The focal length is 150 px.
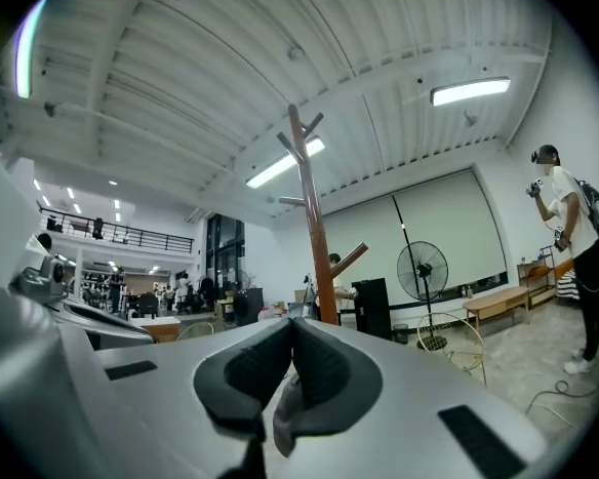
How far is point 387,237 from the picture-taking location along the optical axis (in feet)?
11.778

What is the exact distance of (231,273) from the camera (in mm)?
5914

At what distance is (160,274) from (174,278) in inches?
25.65

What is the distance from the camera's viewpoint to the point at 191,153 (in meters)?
2.065

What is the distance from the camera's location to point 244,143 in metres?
2.318

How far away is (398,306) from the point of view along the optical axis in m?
3.126

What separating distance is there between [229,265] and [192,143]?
16.381ft

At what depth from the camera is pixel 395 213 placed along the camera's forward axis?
3565 mm

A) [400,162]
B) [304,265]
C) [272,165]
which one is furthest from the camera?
[304,265]

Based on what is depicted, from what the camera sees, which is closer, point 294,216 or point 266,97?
point 266,97

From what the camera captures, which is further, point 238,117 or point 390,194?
point 390,194

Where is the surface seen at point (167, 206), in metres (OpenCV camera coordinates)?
(-5.252, -1.341, 4.974)

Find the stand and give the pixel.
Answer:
[309, 214]

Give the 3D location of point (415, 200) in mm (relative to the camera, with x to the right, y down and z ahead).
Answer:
(2862, -956, 3301)

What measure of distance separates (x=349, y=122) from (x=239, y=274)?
19.096 ft

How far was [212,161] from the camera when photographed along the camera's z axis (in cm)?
237.9

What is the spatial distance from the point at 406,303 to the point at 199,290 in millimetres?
7441

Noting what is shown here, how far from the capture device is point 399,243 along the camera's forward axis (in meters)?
3.412
